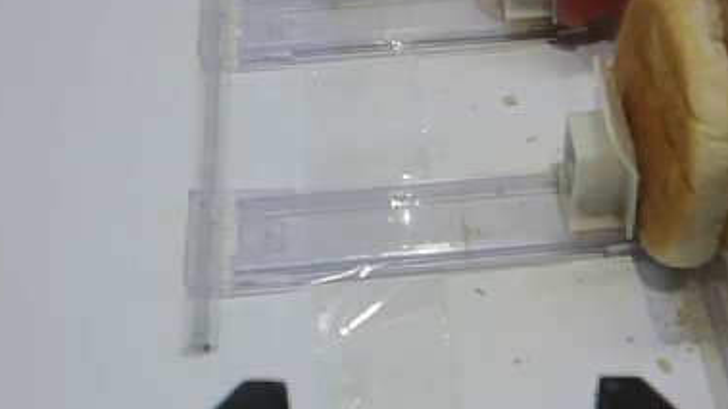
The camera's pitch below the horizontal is 55 degrees.
